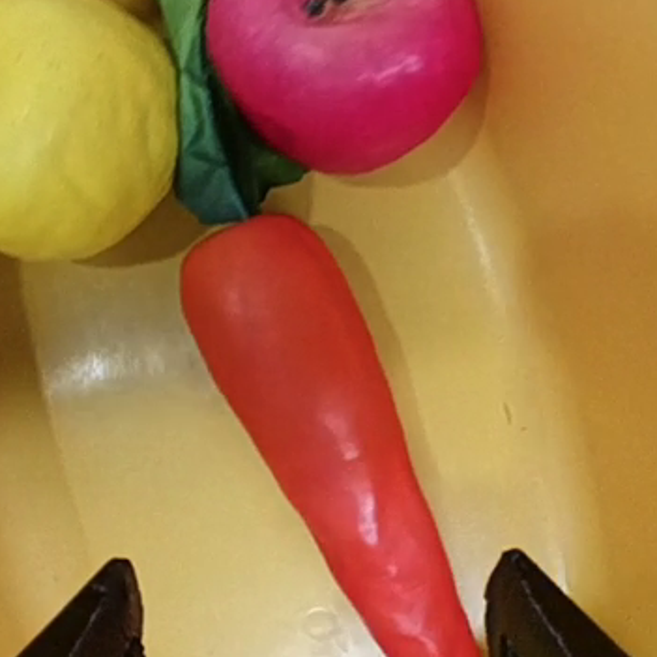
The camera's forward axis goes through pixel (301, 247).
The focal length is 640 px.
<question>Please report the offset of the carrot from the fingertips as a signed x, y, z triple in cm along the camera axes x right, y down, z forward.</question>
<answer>[-0.9, -3.7, 6.3]</answer>
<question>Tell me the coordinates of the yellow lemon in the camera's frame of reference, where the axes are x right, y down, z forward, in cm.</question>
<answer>[-5.8, -3.2, 13.6]</answer>
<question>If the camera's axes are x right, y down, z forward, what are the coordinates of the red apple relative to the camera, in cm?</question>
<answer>[1.0, -4.7, 14.0]</answer>
